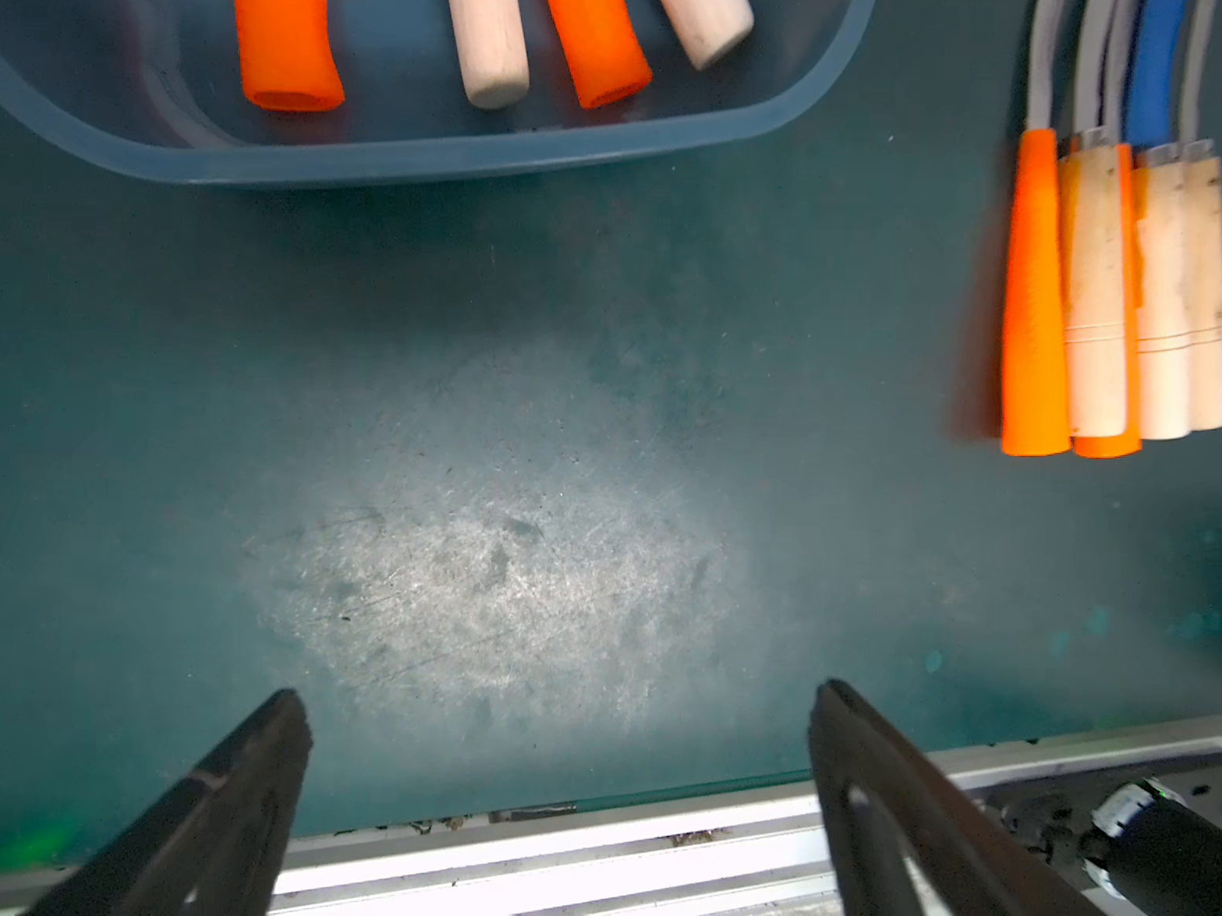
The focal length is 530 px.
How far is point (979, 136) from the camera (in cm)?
25.4
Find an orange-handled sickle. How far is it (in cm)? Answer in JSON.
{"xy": [288, 69], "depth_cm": 17.1}
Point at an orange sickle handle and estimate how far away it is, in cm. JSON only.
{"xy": [1037, 430], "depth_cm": 25.5}
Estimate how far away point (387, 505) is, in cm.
22.5
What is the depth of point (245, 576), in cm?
21.8
